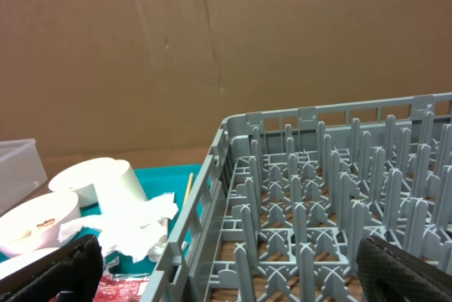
1. If the small white bowl at (x=53, y=205) were pushed a little toward the left edge of the frame, would it get farther from the centre?
A: yes B: no
A
2. Pushed sideways the short way to the frame's border, which border does the white napkin at (x=132, y=231) hit, left or right?
A: left B: right
A
